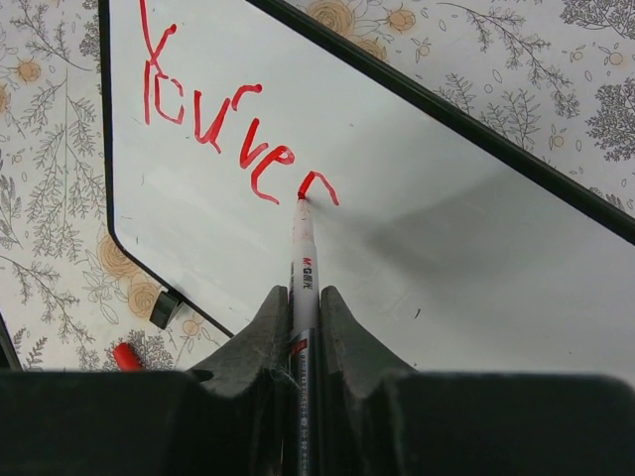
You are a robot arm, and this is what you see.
Question: Work out how far the whiteboard at 478,278 is from the camera's viewpoint. Tell me briefly.
Answer: Roughly 0.17 m.

Question: So how far away from us is the marker at 301,233 in this picture? Tell me briefly.
Answer: Somewhere near 0.17 m.

Question: Estimate the depth separation of the spot at pixel 520,225 relative to the spot at pixel 265,336. Tell me briefly.
Answer: by 0.05 m

Question: Tell me the distance between the camera and the spot at pixel 205,205. Tell me briefly.
Answer: Approximately 0.23 m.

